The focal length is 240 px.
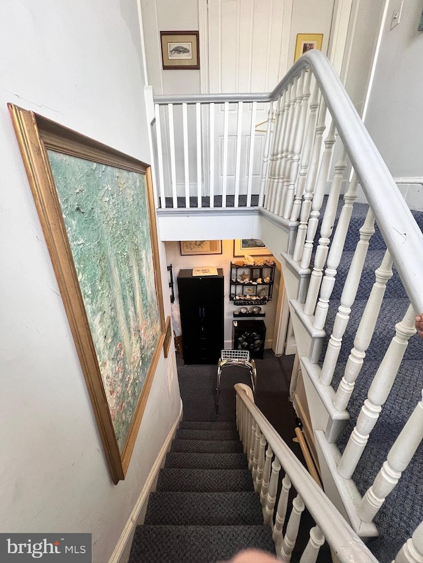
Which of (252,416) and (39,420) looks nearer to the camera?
(39,420)

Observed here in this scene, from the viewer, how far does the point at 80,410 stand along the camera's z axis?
2.22ft

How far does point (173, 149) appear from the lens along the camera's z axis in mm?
1831

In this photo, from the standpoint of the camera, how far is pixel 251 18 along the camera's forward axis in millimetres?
2494

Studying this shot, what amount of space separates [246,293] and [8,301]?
3.92m

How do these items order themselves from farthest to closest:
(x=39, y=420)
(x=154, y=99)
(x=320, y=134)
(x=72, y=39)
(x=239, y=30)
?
(x=239, y=30)
(x=154, y=99)
(x=320, y=134)
(x=72, y=39)
(x=39, y=420)

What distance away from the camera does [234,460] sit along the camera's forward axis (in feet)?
6.02

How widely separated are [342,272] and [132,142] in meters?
1.22

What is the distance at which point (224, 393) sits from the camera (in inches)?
147

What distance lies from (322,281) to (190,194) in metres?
2.36

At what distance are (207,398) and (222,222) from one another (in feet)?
9.18

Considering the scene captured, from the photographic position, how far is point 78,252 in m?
0.64

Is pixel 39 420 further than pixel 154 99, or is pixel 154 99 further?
pixel 154 99

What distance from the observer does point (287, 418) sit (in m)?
3.37

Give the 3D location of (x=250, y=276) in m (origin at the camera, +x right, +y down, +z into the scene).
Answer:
(0.64, -0.08, 4.07)

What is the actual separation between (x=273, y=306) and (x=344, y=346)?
3.44 m

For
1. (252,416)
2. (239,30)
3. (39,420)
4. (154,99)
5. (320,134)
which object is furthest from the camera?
(239,30)

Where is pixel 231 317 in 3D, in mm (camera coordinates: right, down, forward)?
(362, 640, 4379)

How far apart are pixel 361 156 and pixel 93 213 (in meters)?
0.82

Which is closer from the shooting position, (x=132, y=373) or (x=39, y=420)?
(x=39, y=420)

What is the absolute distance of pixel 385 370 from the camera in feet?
2.03

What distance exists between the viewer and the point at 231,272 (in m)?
4.00

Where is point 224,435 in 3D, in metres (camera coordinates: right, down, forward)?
(0.13, 1.55, 2.44)
